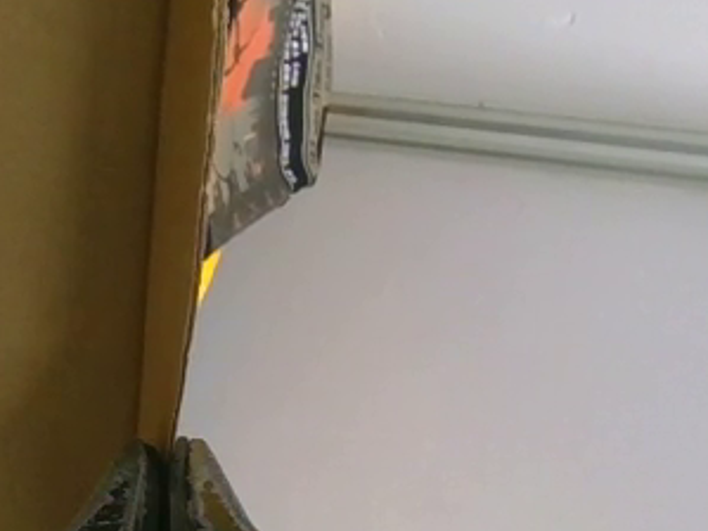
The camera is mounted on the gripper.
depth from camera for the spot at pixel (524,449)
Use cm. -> 68.7 centimetres
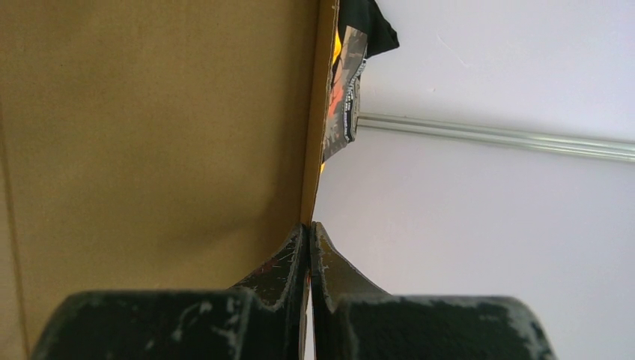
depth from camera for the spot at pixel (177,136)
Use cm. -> 14.2 centimetres
